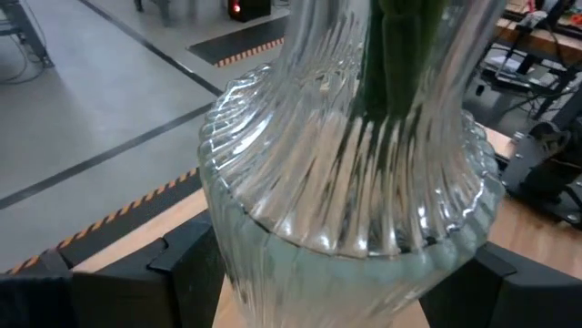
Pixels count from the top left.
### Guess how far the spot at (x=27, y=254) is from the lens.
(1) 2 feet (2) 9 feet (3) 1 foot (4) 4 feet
4

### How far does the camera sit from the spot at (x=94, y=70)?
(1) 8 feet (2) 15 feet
1

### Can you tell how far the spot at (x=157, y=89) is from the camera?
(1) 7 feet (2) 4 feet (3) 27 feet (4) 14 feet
1

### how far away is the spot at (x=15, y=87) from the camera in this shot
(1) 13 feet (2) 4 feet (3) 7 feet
3

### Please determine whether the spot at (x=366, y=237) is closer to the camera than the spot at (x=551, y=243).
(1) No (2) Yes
2

